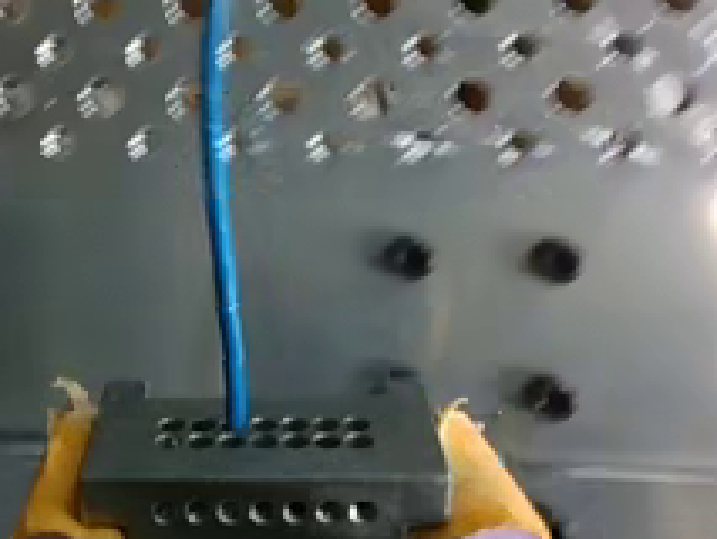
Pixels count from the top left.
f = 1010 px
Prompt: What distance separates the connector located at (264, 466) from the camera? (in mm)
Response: approx. 114mm

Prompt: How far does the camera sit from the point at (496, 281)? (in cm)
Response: approx. 22.3cm

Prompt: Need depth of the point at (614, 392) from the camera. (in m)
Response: approx. 0.225m

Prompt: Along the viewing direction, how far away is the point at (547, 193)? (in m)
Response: approx. 0.220m

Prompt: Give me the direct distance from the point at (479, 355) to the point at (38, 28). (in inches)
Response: approx. 4.7in

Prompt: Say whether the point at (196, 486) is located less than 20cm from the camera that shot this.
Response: yes

